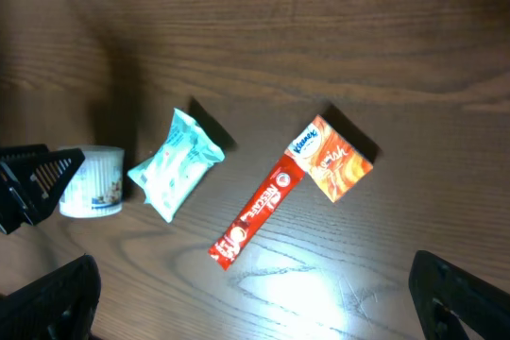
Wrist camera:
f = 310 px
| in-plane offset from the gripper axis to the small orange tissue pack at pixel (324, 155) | right: 0.07 m and down: 0.04 m |
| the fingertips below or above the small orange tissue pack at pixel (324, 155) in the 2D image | below |
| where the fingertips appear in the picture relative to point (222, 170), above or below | below |
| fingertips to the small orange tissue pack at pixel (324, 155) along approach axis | 0.20 m |
